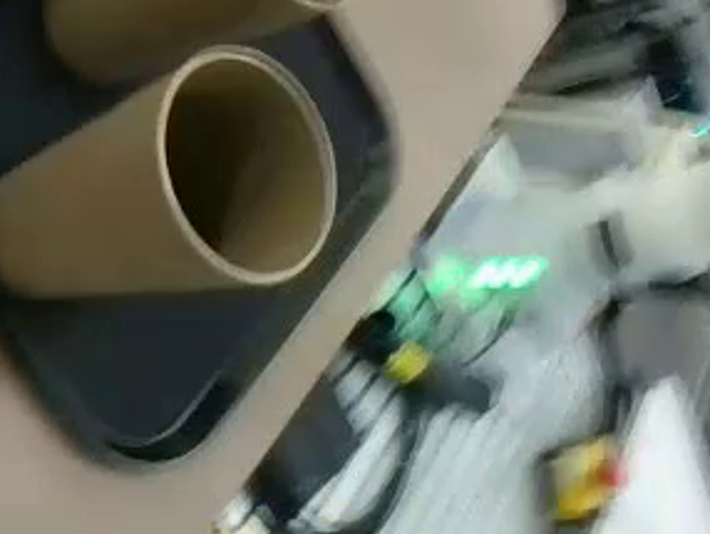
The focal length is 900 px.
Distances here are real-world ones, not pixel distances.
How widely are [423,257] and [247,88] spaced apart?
0.59 m

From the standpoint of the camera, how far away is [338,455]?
0.77m

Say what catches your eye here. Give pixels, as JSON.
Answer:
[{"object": "tray cups", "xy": [170, 192]}]

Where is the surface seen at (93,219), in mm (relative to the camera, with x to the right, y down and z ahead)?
(-95, -18, 321)

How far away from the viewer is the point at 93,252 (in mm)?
331

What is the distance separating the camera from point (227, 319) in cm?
51.2

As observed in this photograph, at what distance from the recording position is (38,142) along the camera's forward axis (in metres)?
0.43

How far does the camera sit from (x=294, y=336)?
55.0cm

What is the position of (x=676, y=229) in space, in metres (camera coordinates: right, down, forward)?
(0.307, -0.040, 0.824)

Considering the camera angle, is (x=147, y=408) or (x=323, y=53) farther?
(x=323, y=53)

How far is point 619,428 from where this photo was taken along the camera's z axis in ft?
3.78

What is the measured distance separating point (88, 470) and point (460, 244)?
0.59m

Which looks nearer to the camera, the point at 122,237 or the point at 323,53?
the point at 122,237

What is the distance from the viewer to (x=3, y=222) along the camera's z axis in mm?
372

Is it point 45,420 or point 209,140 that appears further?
point 45,420

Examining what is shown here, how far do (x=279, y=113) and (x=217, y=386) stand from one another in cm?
19.8

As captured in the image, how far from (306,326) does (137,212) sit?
0.889 feet

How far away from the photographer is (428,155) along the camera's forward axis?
697mm
